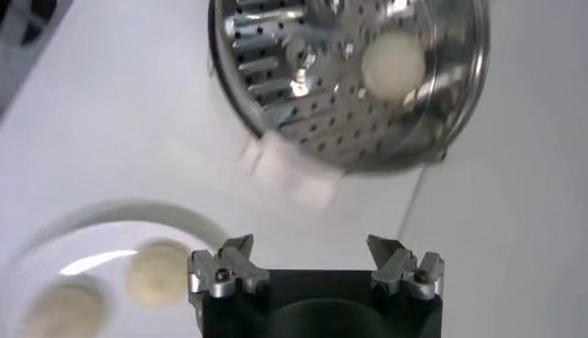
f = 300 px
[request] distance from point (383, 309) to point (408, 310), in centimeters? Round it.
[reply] Looks like 1 cm.
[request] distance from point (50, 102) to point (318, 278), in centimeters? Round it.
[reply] Looks like 42 cm.
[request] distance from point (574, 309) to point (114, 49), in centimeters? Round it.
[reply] Looks like 101 cm.
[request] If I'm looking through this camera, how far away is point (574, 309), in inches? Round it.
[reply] 26 in, roughly.
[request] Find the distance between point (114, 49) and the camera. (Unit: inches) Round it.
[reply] Somewhere near 16 in.
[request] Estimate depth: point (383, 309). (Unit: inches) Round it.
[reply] Its depth is about 5 in.
